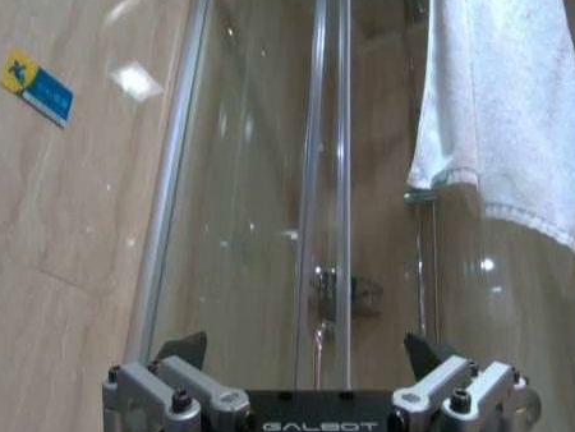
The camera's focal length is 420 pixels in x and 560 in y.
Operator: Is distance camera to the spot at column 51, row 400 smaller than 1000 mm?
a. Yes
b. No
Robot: a.
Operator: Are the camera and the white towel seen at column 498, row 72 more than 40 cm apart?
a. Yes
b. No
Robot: a.
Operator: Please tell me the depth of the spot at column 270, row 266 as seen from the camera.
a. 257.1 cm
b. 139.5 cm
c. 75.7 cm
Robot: c.
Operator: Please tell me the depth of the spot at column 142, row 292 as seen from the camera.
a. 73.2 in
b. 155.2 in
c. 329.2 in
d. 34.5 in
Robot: d.
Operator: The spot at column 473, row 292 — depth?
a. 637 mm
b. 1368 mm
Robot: b.
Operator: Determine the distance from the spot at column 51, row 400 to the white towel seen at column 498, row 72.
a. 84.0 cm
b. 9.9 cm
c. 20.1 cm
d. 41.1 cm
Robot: a.
